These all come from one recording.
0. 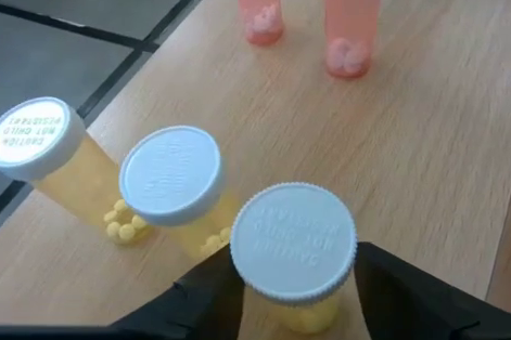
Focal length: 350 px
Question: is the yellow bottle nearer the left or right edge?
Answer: left

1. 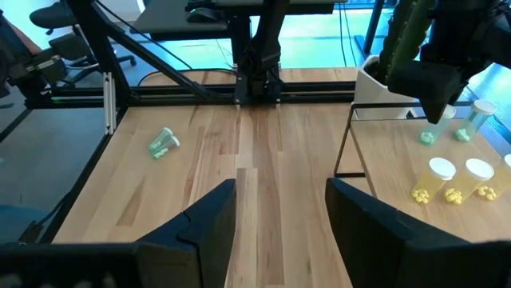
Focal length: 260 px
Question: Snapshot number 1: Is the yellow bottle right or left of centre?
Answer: right

